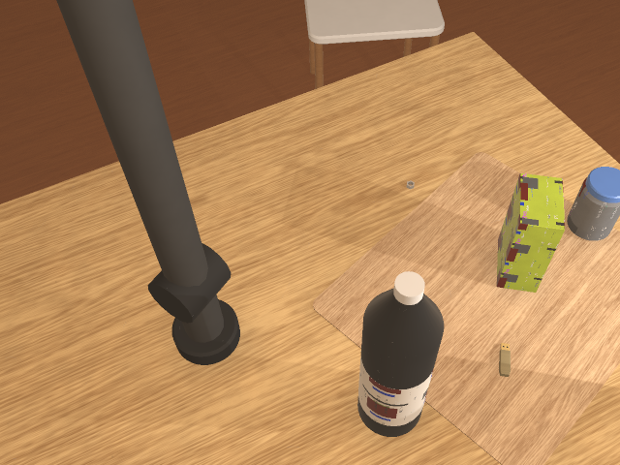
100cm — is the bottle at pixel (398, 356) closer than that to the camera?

yes

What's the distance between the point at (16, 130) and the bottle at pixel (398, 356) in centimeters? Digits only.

226.9

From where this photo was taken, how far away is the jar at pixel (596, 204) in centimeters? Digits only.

98.4

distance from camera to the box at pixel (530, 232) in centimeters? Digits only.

88.8

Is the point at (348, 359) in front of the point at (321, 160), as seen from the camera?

yes

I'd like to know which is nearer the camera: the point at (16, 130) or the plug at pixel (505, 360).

plug at pixel (505, 360)

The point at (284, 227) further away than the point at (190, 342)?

yes

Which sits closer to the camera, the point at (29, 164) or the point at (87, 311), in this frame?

point at (87, 311)

